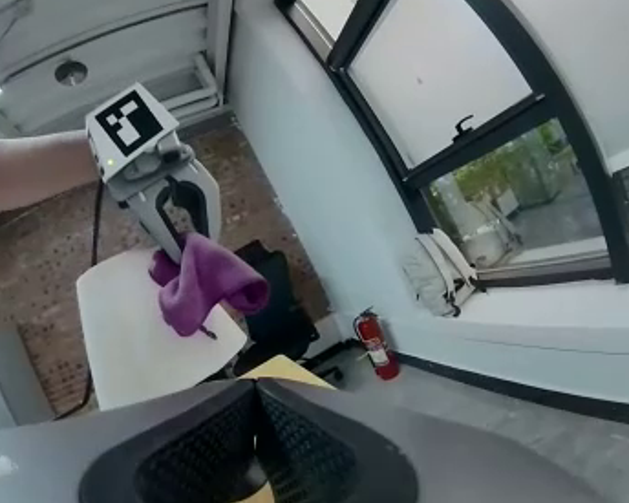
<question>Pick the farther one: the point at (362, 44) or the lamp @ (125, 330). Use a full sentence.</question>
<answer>Checking the point at (362, 44) against the lamp @ (125, 330), the farther from the camera turns out to be the point at (362, 44).</answer>
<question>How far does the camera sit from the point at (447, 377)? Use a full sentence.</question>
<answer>The estimated depth of the point at (447, 377) from the camera is 144 centimeters.</answer>
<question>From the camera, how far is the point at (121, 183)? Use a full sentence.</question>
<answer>The camera depth at the point at (121, 183) is 24 centimeters.</answer>
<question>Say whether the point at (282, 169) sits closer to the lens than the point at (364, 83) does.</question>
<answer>No</answer>
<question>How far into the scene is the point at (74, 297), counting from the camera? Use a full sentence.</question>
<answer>The point at (74, 297) lies at roughly 172 centimeters from the camera.</answer>
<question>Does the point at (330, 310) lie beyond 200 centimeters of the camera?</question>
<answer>Yes</answer>
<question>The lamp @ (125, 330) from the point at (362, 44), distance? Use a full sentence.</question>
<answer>The distance from the lamp @ (125, 330) to the point at (362, 44) is 164 centimeters.</answer>
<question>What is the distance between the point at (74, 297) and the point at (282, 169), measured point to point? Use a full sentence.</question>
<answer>The distance of the point at (74, 297) from the point at (282, 169) is about 204 centimeters.</answer>
